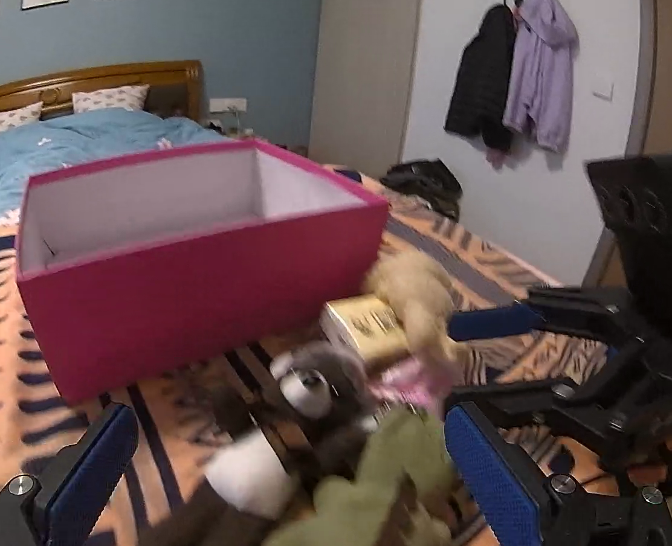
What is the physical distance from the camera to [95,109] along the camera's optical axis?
1.440 meters

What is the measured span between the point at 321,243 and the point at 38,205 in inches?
12.23

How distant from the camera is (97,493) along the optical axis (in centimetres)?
6.4

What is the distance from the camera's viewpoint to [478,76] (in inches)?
54.31

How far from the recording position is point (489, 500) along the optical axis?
73 millimetres

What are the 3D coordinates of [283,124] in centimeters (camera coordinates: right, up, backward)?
(-34.3, 103.5, -241.6)

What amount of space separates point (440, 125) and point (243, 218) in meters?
1.547

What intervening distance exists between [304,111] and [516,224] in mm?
1654

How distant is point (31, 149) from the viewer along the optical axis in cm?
109.4

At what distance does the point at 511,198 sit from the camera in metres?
1.513

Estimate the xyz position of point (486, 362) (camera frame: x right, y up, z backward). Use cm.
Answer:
(13.9, -7.8, -31.4)

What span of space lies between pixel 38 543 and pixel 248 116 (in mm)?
2516

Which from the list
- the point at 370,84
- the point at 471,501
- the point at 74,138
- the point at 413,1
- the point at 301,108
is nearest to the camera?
the point at 471,501

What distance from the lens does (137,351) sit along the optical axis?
217mm

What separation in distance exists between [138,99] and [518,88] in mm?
1795

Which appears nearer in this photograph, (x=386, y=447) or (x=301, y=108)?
(x=386, y=447)

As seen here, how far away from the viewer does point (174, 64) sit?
1773 mm

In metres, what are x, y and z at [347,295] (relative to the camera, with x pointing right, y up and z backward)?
(0.010, -0.021, -0.338)

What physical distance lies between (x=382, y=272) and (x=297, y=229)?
7.6cm

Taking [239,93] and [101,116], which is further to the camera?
[239,93]

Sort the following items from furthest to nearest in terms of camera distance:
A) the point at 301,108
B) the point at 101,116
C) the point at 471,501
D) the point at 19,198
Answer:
the point at 301,108 → the point at 101,116 → the point at 19,198 → the point at 471,501

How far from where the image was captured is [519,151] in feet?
4.663

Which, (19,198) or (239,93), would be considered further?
(239,93)
